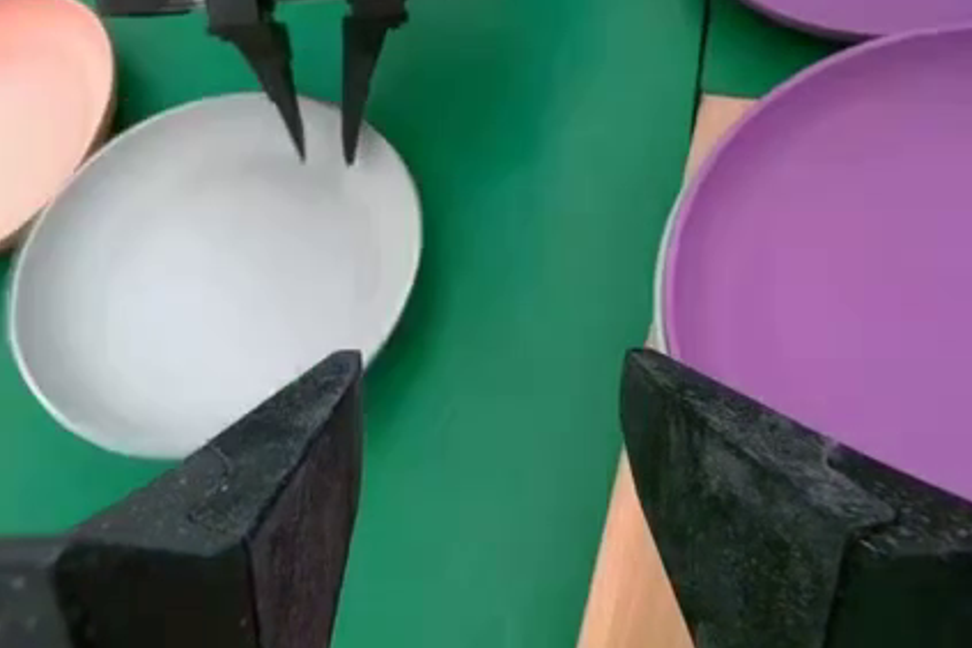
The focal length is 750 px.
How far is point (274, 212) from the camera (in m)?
0.378
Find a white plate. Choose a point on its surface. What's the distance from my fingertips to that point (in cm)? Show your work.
Where the fingertips would meet: at (498, 395), depth ≈ 11.0 cm
White plate: at (217, 265), depth ≈ 37.4 cm
Forward = object depth − fingertip depth = 37.4 − 11.0 = 26.4 cm
Right of the fingertips ≈ -11.7 cm
Down from the fingertips ≈ -1.9 cm
Straight-line distance = √(forward² + right² + down²) = √(26.4² + (-11.7)² + (-1.9)²) = 28.9 cm
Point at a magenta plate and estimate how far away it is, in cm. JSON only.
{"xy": [911, 276], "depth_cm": 24.7}
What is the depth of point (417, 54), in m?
0.411
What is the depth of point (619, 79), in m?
0.374
